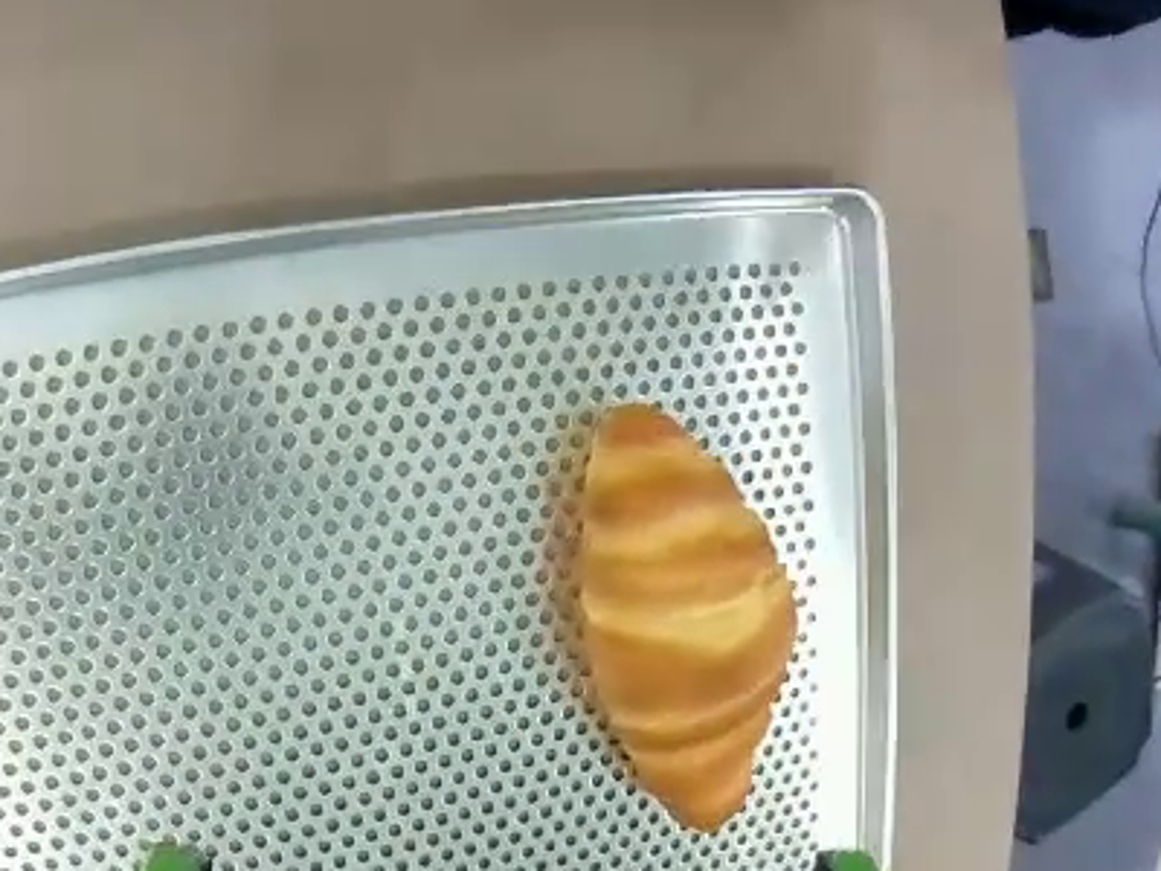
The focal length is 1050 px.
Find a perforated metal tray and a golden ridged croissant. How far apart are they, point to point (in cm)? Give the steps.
Perforated metal tray: pixel (79, 561), depth ≈ 29.2 cm
Golden ridged croissant: pixel (686, 590), depth ≈ 30.4 cm
Gap across the image ≈ 17.9 cm
Depth gap = 30.4 - 29.2 = 1.2 cm
Straight-line distance = √(gap across the image² + depth gap²) = √(17.9² + 1.2²) = 17.9 cm
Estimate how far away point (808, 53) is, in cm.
32.3
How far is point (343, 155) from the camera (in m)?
0.289
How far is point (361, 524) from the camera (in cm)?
31.6
